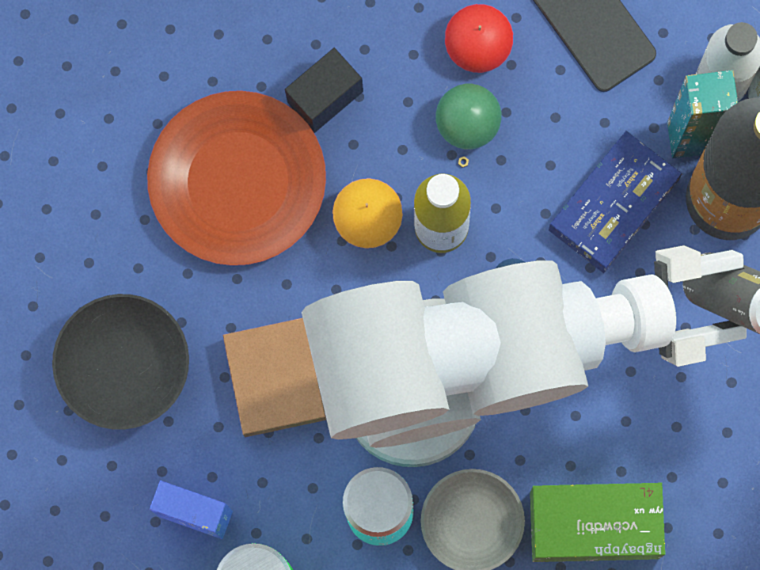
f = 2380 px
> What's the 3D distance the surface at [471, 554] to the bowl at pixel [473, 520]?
approximately 0.03 metres
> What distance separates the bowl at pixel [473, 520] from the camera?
approximately 2.37 metres
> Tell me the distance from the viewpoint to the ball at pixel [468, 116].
approximately 2.38 metres
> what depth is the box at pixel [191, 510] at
approximately 2.29 metres
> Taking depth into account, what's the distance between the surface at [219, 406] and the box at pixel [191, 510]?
approximately 0.14 metres
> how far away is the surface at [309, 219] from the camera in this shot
approximately 2.41 metres
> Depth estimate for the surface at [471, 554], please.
approximately 2.36 metres
